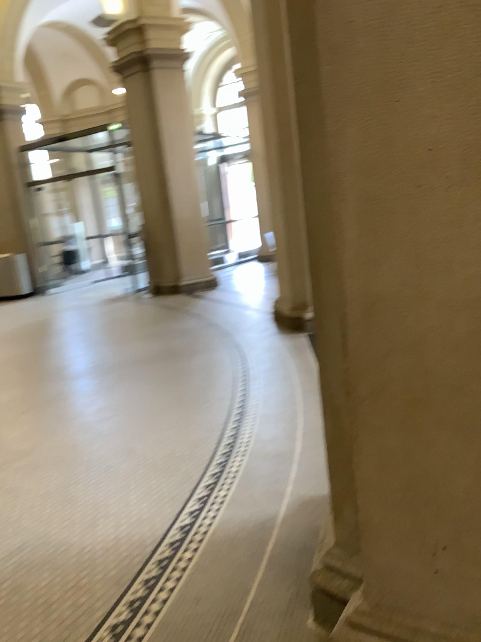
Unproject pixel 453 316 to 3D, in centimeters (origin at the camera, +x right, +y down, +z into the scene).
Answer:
(49, -1, 124)

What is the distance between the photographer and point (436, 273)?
123 cm

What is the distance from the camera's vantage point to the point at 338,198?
51.0 inches

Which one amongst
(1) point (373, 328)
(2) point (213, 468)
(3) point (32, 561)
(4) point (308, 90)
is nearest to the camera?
(1) point (373, 328)

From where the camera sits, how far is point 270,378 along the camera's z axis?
4.48m

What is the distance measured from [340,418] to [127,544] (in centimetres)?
140

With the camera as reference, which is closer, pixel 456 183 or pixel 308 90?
pixel 456 183

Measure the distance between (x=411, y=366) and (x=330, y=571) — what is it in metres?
0.88

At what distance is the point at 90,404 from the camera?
4406mm

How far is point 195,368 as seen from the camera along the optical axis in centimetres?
497

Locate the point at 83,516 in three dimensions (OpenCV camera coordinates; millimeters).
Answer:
(-801, 995, 2709)

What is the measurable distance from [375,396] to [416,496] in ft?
0.92

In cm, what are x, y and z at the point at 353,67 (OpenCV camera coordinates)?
(25, -57, 122)

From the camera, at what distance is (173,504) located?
9.00 feet

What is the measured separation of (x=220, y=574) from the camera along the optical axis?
2.16 meters

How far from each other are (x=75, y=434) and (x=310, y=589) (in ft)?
7.96

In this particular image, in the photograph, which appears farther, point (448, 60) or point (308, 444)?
point (308, 444)

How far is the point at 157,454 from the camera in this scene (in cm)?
335

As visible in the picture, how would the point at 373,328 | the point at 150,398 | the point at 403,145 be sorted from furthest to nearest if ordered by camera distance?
the point at 150,398, the point at 373,328, the point at 403,145

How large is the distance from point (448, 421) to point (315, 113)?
849 millimetres

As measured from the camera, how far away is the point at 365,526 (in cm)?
148

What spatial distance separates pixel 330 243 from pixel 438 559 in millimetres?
867

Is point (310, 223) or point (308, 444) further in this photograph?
point (308, 444)
